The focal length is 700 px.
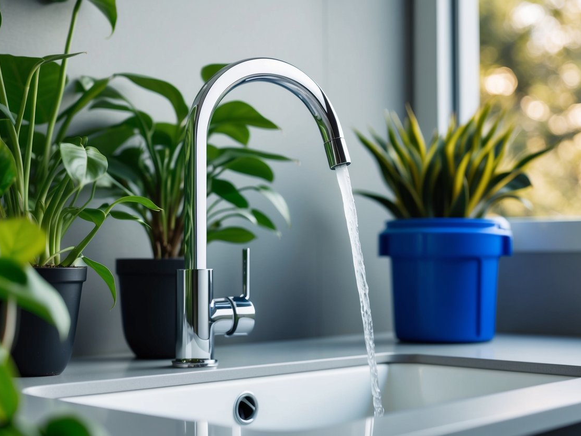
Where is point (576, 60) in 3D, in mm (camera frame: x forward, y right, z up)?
(1650, 667, 368)

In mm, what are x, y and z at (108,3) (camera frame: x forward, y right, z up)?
(800, -208, 245)

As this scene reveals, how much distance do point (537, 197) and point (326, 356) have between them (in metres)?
1.14

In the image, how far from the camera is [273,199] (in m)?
0.95

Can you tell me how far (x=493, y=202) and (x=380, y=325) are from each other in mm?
321

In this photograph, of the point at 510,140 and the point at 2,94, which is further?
the point at 510,140

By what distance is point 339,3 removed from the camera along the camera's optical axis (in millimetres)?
1299

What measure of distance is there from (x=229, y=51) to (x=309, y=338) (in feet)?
1.63

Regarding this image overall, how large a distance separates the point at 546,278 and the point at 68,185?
2.96ft

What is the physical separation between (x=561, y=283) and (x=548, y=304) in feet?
0.15

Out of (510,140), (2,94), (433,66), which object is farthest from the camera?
(433,66)

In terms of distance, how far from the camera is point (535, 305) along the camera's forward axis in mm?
1305

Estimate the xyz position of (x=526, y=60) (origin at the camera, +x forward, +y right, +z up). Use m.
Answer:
(1.82, 0.61, 0.41)

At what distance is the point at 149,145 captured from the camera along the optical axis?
34.5 inches

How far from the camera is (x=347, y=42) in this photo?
1309 millimetres

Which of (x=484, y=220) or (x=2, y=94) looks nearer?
(x=2, y=94)

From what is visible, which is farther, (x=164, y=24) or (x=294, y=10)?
(x=294, y=10)

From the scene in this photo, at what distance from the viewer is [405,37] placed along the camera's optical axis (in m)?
1.45

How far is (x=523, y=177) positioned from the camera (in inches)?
45.9

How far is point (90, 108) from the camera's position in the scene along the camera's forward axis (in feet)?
2.94

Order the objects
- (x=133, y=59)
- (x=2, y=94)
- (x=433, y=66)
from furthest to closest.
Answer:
(x=433, y=66) > (x=133, y=59) > (x=2, y=94)

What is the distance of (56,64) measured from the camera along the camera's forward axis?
0.80 m

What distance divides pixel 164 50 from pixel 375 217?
1.71ft
